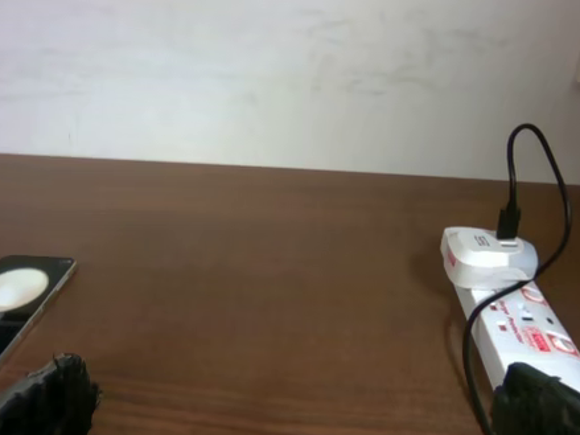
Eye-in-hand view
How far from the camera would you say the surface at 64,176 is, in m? 0.584
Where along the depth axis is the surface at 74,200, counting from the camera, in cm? 52.7
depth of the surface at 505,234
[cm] 35.2
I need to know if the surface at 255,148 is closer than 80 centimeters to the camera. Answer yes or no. yes
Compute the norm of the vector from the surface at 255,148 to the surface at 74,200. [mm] 244
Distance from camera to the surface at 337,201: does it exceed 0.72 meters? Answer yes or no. no
